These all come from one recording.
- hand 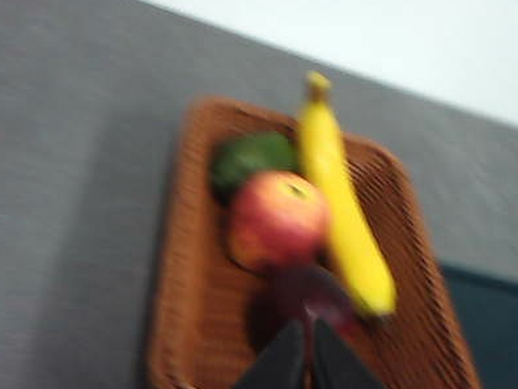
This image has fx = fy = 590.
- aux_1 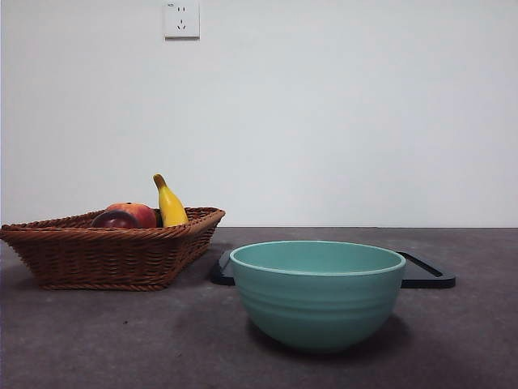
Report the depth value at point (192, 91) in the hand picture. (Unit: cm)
60.8 centimeters
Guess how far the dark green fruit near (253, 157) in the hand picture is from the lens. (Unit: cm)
44.5 centimeters
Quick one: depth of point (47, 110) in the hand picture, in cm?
50.3 centimeters
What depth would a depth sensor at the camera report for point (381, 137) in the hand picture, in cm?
68.3 centimeters
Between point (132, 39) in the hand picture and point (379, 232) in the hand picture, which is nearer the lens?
point (379, 232) in the hand picture
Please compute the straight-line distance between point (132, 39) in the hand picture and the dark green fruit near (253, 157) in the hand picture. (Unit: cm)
27.1 centimeters
